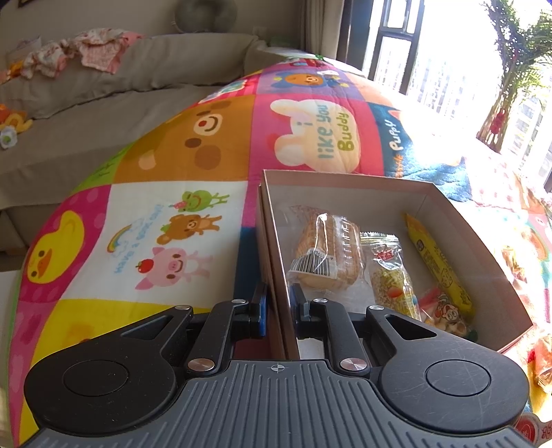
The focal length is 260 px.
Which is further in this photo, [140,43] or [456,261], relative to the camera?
[140,43]

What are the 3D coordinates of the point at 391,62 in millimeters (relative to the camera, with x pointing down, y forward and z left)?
(-2061, 2516, -1423)

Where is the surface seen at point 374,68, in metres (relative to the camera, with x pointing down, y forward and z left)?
(-2.140, 2.833, -1.298)

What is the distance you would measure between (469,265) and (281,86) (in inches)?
16.52

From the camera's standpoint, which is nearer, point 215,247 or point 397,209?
point 215,247

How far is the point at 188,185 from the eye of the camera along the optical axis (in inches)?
12.58

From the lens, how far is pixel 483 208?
36.5cm

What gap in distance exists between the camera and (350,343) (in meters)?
0.07

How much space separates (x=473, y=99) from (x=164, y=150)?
251.4cm

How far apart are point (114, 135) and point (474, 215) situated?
877mm

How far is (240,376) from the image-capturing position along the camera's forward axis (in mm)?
55

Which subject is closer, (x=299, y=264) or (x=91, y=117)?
(x=299, y=264)

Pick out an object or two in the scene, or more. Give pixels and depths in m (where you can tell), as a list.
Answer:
- yellow stick pack [438,265]: 0.219 m
- small cartoon packet [444,314]: 0.180 m
- cracker pack [327,251]: 0.191 m
- open cardboard box [276,275]: 0.138 m
- grey sofa [104,113]: 0.722 m
- clear snack bag [391,275]

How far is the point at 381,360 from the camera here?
0.229 ft

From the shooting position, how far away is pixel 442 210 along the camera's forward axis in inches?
9.29

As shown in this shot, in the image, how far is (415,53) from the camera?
2089mm

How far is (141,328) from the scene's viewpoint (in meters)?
0.07

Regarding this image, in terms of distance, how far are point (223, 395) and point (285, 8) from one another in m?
1.55
